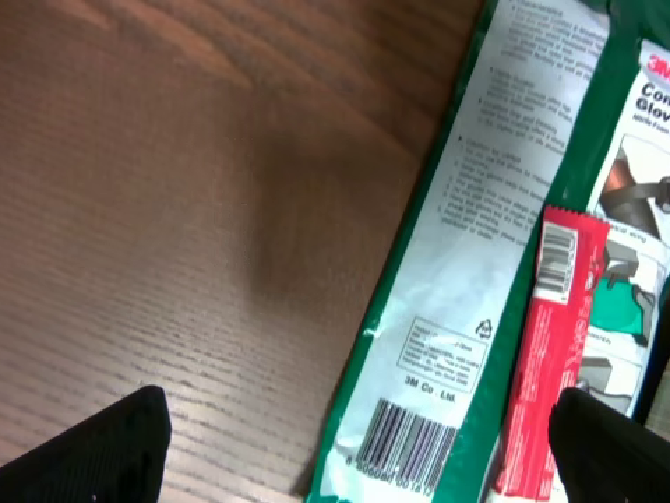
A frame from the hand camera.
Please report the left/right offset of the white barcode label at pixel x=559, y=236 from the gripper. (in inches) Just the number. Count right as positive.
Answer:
3.4
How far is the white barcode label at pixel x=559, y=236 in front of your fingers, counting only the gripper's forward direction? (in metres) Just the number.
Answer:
0.107
